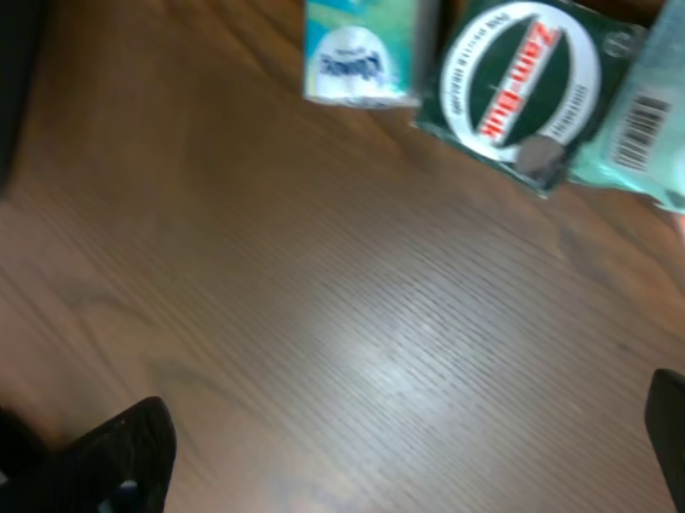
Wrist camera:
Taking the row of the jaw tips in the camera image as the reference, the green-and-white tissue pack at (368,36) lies above it.
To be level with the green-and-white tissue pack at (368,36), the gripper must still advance 12.6 centimetres.
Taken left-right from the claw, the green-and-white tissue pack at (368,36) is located 1.1 centimetres to the left.
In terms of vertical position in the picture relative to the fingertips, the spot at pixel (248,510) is further down.
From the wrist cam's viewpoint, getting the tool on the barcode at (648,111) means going up.
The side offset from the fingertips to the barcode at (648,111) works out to 8.0 centimetres to the right.
